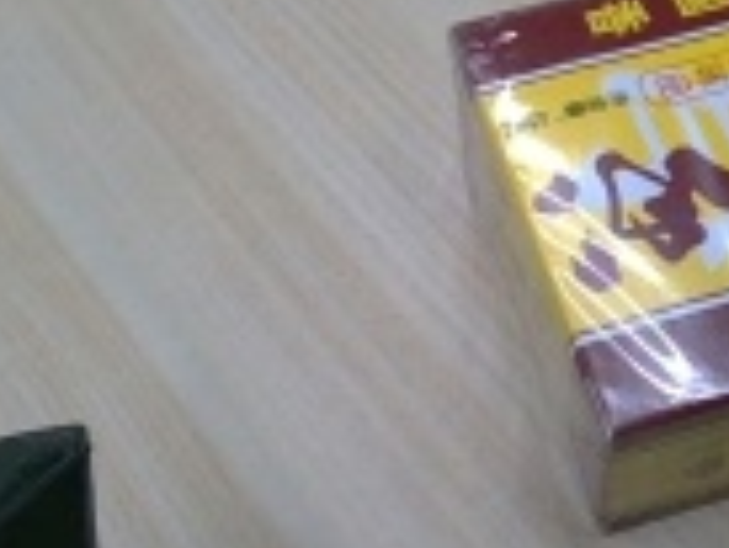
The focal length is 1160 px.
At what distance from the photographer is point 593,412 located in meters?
0.110

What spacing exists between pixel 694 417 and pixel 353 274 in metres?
0.056

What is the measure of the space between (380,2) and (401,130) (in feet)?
0.085

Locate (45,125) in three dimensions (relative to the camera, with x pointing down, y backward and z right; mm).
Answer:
(-21, -176, -45)

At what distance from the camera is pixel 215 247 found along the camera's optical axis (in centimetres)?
15.7

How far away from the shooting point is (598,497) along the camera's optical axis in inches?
4.68

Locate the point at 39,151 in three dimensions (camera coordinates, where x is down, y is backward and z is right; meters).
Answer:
(-0.017, -0.173, -0.045)

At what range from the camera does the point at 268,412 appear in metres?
0.141

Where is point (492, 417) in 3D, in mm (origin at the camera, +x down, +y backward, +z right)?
(17, -136, 15)

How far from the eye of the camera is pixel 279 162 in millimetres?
164

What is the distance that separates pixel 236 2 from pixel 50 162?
38mm

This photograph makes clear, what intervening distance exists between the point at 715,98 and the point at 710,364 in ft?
0.112

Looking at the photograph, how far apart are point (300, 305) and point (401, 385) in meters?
0.018

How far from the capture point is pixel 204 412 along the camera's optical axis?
14.3 centimetres

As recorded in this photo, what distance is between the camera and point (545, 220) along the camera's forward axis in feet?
0.397

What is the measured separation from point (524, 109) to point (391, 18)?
53 mm

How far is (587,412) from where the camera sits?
11.2cm

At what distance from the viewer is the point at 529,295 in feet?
0.424
